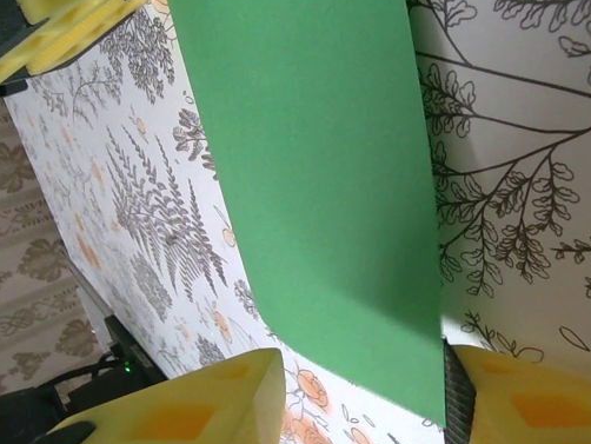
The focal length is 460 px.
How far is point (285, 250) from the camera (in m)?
0.141
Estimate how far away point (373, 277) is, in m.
0.114
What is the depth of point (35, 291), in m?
0.645
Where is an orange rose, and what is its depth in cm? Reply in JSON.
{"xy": [310, 383], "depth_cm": 17.1}
